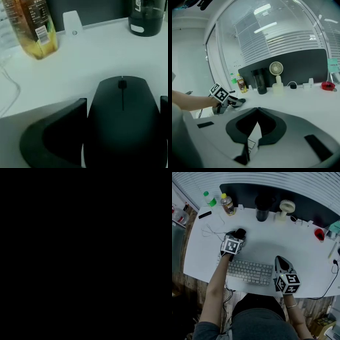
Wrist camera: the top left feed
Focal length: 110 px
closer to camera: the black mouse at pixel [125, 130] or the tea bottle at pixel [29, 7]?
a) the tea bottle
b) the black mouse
b
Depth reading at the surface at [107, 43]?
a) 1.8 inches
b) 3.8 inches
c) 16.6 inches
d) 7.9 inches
d
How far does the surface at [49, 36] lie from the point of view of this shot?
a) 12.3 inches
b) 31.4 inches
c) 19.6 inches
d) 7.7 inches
d
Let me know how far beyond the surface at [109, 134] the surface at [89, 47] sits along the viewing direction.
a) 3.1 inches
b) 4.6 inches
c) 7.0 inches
b
